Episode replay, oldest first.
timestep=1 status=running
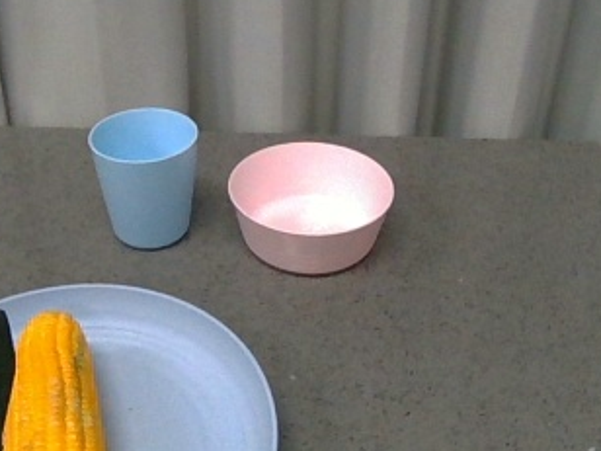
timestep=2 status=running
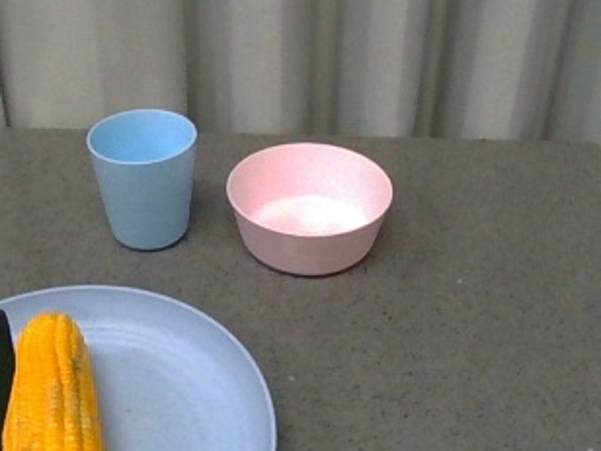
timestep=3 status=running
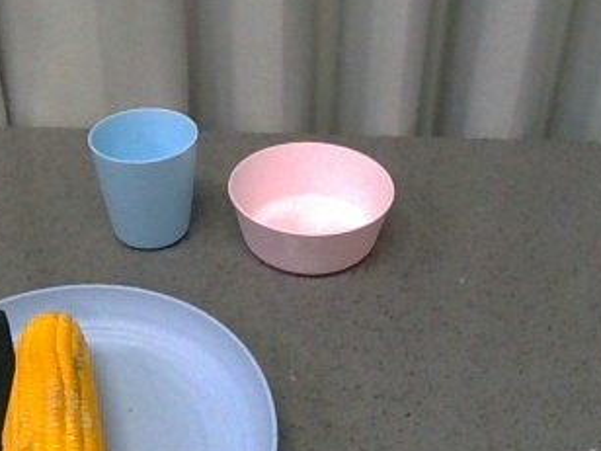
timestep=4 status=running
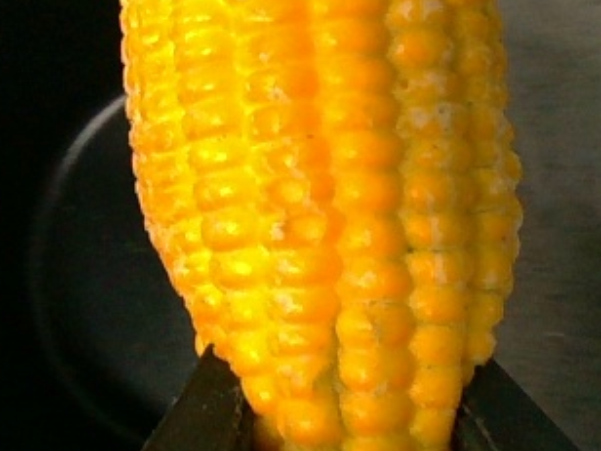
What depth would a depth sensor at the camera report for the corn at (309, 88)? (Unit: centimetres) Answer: 7.9 centimeters.
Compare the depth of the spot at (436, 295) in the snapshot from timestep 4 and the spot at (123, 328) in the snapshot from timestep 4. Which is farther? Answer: The spot at (123, 328) in the snapshot from timestep 4.
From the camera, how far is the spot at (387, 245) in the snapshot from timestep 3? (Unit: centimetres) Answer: 58.1 centimeters.
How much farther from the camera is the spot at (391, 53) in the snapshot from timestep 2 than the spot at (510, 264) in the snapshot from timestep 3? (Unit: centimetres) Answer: 11.8 centimeters.
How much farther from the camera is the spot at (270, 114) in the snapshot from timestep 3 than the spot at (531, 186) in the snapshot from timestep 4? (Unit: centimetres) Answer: 45.6 centimeters.
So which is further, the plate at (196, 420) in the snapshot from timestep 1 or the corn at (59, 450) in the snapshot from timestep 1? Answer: The plate.
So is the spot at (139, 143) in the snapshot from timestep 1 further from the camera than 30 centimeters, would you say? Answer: Yes.
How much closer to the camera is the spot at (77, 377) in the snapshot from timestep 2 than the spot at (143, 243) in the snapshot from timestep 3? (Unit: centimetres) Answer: 15.5 centimeters.
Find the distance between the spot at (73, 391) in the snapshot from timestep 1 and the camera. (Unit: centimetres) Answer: 39.5 centimeters.
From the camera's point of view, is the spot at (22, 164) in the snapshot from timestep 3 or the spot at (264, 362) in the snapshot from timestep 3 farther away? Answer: The spot at (22, 164) in the snapshot from timestep 3.
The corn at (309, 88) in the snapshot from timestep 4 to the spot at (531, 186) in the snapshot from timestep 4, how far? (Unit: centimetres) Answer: 19.6 centimeters.
